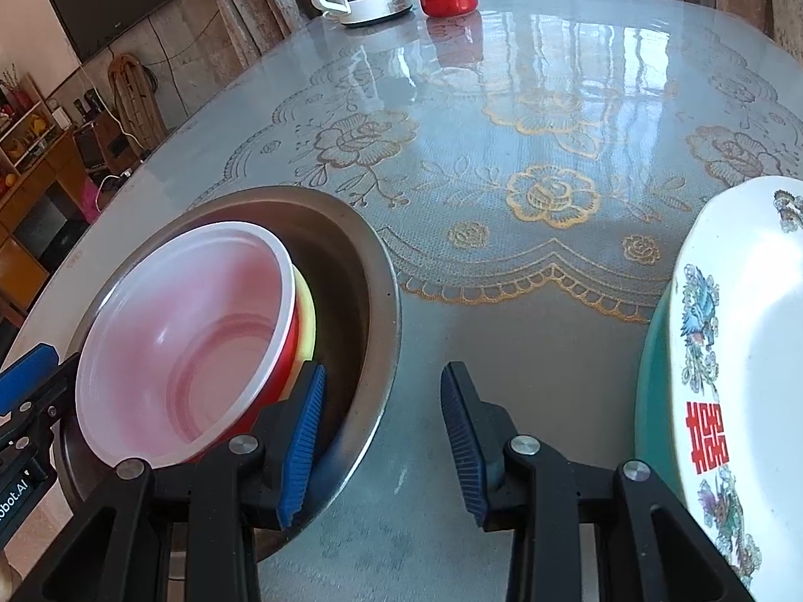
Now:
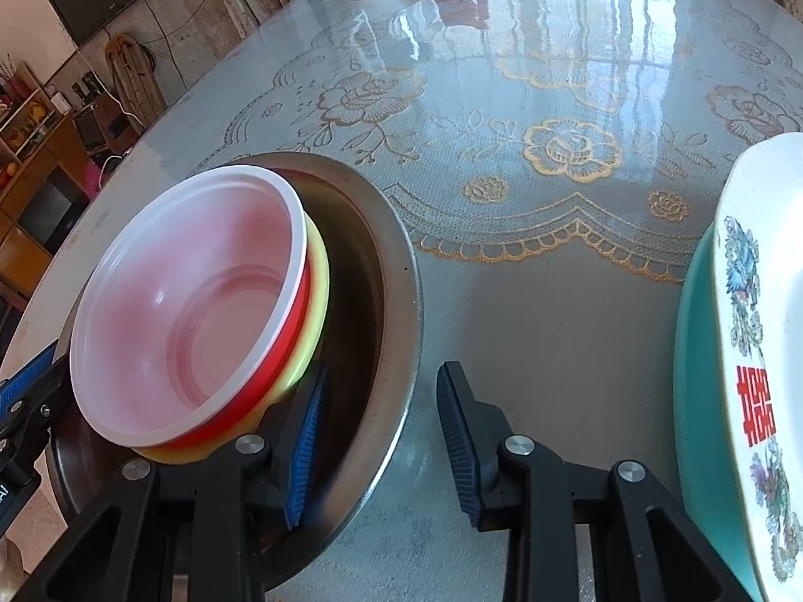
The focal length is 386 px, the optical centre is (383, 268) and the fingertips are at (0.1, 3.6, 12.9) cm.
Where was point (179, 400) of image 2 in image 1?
[176, 434]
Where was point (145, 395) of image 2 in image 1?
[146, 424]
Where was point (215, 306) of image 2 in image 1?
[213, 350]
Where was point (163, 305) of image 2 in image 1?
[164, 345]
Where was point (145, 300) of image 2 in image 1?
[148, 339]
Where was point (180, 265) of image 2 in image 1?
[181, 309]
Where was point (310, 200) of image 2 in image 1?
[305, 236]
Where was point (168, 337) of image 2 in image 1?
[168, 376]
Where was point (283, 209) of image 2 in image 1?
[274, 263]
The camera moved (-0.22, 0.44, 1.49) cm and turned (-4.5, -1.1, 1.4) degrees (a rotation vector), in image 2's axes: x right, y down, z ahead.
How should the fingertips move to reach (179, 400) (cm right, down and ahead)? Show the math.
Same point in image 1: (176, 434)
Lens distortion: too large to triangulate
Estimated depth ≈ 14.1 cm
Right of the camera ≈ -8.7 cm
Down from the camera ≈ 5.6 cm
From the fingertips = (right, down, depth) - fingertips = (-8.7, 5.6, 14.1) - (0.1, 3.6, 12.9) = (-8.8, 2.0, 1.2) cm
Would closing now pinch that exact spot? no
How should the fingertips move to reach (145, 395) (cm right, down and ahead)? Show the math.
Same point in image 1: (146, 424)
Lens distortion: too large to triangulate
Estimated depth ≈ 13.2 cm
Right of the camera ≈ -9.9 cm
Down from the camera ≈ 5.3 cm
From the fingertips = (right, down, depth) - fingertips = (-9.9, 5.3, 13.2) - (0.1, 3.6, 12.9) = (-10.0, 1.7, 0.3) cm
Would closing now pinch that exact spot? no
